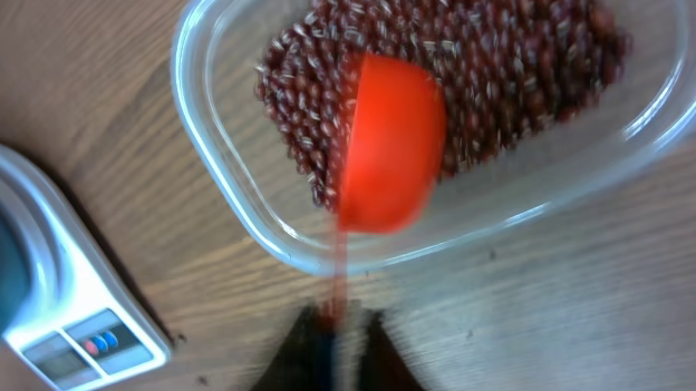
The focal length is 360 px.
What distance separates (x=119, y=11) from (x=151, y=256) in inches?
6.51

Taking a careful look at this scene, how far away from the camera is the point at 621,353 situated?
19.3 centimetres

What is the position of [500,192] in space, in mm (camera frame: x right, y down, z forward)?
(78, -2, 184)

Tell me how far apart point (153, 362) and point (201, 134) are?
23.5 centimetres

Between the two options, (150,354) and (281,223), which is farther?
(150,354)

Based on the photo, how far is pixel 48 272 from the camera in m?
0.25

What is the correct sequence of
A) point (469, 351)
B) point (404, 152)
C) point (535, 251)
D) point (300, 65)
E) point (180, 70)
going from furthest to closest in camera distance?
point (469, 351) → point (535, 251) → point (300, 65) → point (180, 70) → point (404, 152)

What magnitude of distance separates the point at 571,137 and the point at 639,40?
4.5 cm

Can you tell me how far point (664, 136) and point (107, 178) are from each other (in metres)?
0.33

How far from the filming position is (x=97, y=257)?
0.26 metres

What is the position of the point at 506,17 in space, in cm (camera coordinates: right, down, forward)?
(6.1, -6.9, 13.9)

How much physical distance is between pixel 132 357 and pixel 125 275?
6.5 cm

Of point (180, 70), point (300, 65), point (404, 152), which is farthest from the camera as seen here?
point (300, 65)

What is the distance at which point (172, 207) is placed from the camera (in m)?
0.25

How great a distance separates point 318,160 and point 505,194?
0.317ft

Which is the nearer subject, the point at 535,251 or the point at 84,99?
the point at 535,251

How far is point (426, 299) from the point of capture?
21.4cm

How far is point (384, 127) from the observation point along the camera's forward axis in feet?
0.33

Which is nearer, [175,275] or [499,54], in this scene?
[499,54]

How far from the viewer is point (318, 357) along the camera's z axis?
2.84 inches

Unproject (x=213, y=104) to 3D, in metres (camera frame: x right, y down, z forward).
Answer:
(-0.080, -0.054, 0.214)

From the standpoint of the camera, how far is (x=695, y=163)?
0.518 ft

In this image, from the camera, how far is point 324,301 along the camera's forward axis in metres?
0.24
